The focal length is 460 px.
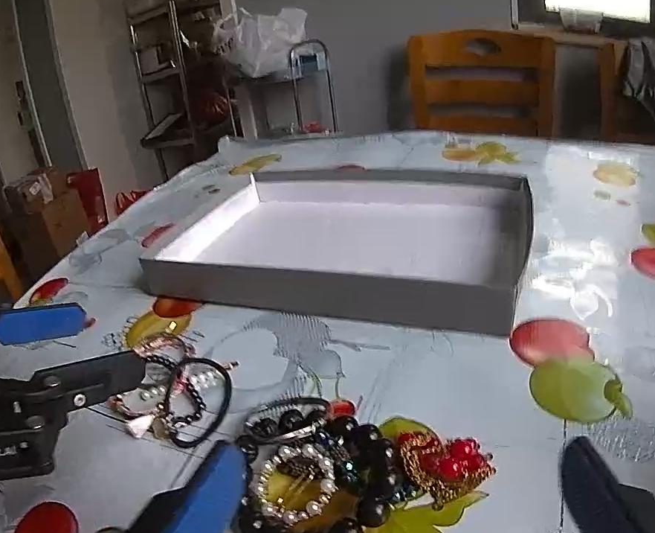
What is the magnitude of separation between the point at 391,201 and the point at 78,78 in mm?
2295

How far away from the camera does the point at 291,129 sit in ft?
4.248

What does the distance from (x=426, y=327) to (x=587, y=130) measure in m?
1.169

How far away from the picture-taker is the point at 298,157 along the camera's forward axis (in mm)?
652

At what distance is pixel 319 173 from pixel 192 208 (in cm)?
18.0

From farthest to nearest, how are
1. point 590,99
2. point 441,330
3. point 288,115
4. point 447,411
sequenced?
point 288,115 > point 590,99 > point 441,330 > point 447,411

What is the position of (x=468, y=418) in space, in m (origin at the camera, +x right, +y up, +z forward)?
(0.070, -0.076, 0.212)

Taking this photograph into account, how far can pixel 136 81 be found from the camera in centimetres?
238.8

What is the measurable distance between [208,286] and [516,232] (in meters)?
0.251

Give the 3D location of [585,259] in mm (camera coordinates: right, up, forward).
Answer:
(200, 10, 318)

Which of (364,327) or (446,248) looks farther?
(446,248)

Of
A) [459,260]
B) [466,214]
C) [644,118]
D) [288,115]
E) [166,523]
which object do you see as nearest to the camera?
[166,523]

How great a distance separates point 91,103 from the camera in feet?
6.981

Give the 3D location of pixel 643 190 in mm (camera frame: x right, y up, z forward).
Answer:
(344, 97, 417)

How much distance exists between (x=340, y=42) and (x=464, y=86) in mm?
430

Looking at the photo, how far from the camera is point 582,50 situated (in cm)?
102.7

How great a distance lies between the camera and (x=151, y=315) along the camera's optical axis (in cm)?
35.3

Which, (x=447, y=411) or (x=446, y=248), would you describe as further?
(x=446, y=248)

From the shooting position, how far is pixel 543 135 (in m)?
1.159

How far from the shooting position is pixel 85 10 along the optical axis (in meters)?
1.911

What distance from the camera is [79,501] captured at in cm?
20.3

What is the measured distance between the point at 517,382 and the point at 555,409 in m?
0.028

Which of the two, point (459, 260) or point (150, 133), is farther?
point (150, 133)
